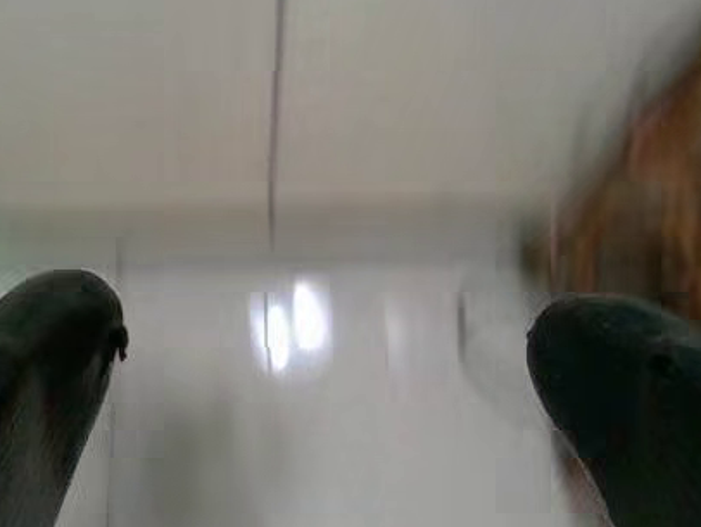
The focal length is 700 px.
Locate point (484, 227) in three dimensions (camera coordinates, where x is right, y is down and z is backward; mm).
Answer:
(153, -43, -831)

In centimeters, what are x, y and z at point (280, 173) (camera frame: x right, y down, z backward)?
(-6.6, -8.4, -64.2)

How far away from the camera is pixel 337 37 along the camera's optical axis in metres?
0.46

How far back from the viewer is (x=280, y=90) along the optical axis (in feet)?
1.66

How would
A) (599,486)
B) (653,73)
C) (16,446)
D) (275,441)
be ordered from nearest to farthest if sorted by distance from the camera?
1. (16,446)
2. (599,486)
3. (653,73)
4. (275,441)

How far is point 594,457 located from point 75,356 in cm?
6.7

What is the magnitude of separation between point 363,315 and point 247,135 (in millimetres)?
295

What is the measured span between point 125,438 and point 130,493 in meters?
0.06

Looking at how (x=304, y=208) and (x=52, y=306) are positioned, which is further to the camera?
(x=304, y=208)

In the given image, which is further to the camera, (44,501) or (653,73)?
(653,73)

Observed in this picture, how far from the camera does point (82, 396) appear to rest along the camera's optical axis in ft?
0.28

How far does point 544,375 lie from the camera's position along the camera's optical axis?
10.3 centimetres

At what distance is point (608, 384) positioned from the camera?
0.09 metres

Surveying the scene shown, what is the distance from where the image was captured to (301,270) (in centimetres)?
79.2

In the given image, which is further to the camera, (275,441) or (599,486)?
(275,441)

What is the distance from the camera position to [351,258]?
2.634 feet

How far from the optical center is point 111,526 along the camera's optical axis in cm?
65.5

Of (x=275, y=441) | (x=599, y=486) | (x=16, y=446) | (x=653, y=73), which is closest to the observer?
(x=16, y=446)

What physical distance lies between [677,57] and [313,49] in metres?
0.26

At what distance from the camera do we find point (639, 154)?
568 mm

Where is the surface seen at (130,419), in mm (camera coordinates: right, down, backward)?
(-228, 160, -698)

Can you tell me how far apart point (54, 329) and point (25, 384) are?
0.01 m

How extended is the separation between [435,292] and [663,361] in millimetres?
727
